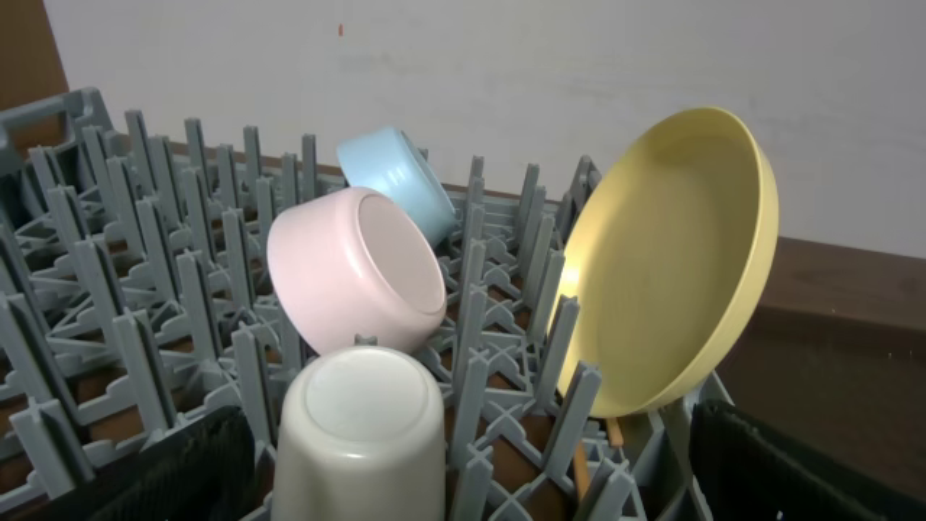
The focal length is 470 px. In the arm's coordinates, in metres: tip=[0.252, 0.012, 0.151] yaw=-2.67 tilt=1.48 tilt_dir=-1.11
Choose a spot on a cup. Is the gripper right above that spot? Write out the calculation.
Cup: pixel (362, 433)
Spot straight below the gripper: below the image
Offset right in the image ≈ -0.025 m
Offset up in the image ≈ 0.040 m
Image right, in the arm's axes = (cos(yaw), sin(yaw)) = (cos(-2.67), sin(-2.67)) = (-0.891, -0.454)
Image up, in the arm's axes = (-sin(yaw), cos(yaw)) = (0.454, -0.891)
Move = offset right × image right + offset up × image up = -0.025 × (-0.891, -0.454) + 0.040 × (0.454, -0.891) = (0.040, -0.024) m
New position = tip + move = (0.252, 0.012) + (0.040, -0.024) = (0.292, -0.012) m
Length of the move = √(0.040² + (-0.024)²) = 0.047 m
Lined up (within 0.02 m)? 0.047 ≥ 0.02, so no
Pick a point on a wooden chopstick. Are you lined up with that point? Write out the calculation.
Wooden chopstick: pixel (582, 463)
Spot straight below the gripper: below the image
Offset right in the image ≈ 0.090 m
Offset up in the image ≈ 0.102 m
Image right, in the arm's axes = (cos(yaw), sin(yaw)) = (cos(-2.67), sin(-2.67)) = (-0.891, -0.454)
Image up, in the arm's axes = (-sin(yaw), cos(yaw)) = (0.454, -0.891)
Move = offset right × image right + offset up × image up = 0.090 × (-0.891, -0.454) + 0.102 × (0.454, -0.891) = (-0.034, -0.132) m
New position = tip + move = (0.252, 0.012) + (-0.034, -0.132) = (0.218, -0.120) m
Length of the move = √((-0.034)² + (-0.132)²) = 0.136 m
Lined up (within 0.02 m)? 0.136 ≥ 0.02, so no
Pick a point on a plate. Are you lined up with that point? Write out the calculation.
Plate: pixel (673, 261)
Spot straight below the gripper: below the image
Offset right in the image ≈ 0.127 m
Offset up in the image ≈ 0.166 m
Image right, in the arm's axes = (cos(yaw), sin(yaw)) = (cos(-2.67), sin(-2.67)) = (-0.891, -0.454)
Image up, in the arm's axes = (-sin(yaw), cos(yaw)) = (0.454, -0.891)
Move = offset right × image right + offset up × image up = 0.127 × (-0.891, -0.454) + 0.166 × (0.454, -0.891) = (-0.038, -0.206) m
New position = tip + move = (0.252, 0.012) + (-0.038, -0.206) = (0.214, -0.194) m
Length of the move = √((-0.038)² + (-0.206)²) = 0.209 m
Lined up (within 0.02 m)? 0.209 ≥ 0.02, so no
